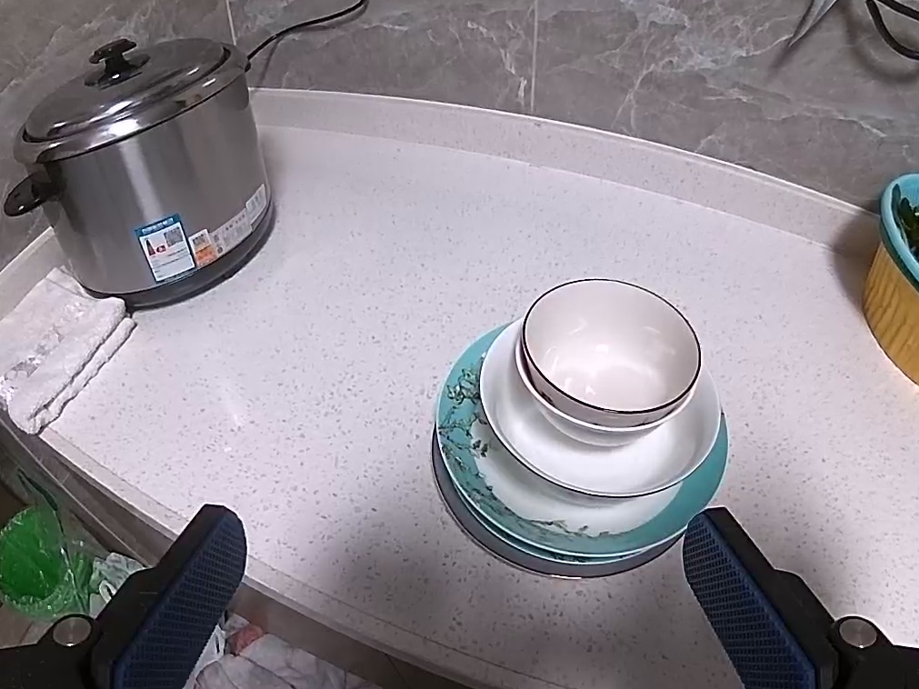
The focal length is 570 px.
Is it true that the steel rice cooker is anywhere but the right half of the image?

yes

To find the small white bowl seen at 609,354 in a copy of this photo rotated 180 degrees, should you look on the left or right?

left

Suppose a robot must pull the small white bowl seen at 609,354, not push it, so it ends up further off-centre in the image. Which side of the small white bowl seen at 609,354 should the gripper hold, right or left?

right

